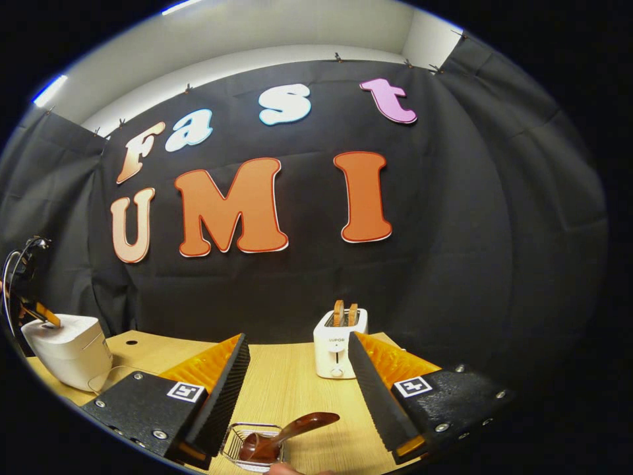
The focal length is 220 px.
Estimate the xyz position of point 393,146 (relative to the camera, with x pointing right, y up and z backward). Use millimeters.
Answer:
(265, 346, -616)

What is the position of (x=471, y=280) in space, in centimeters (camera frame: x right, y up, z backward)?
(52.6, -15.4, -55.5)

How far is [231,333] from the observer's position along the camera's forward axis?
631mm

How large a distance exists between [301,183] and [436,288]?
0.570 meters

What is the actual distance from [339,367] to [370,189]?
551 mm

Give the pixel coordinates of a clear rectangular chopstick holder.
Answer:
(238,445)

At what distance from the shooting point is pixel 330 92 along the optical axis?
620 mm

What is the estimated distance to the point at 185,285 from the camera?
60.7 cm

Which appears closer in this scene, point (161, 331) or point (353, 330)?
point (353, 330)

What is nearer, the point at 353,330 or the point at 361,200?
the point at 353,330

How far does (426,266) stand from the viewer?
0.612 m

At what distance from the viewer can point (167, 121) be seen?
66.3 centimetres

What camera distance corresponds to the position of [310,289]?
2.028 ft

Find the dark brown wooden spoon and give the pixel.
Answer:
(291, 432)

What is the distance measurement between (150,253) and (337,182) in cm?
72.3

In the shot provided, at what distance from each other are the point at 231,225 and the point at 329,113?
54.2 centimetres

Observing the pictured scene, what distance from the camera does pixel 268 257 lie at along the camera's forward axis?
606mm

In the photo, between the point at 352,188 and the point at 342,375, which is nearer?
the point at 342,375

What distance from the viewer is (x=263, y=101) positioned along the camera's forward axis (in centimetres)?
63.2
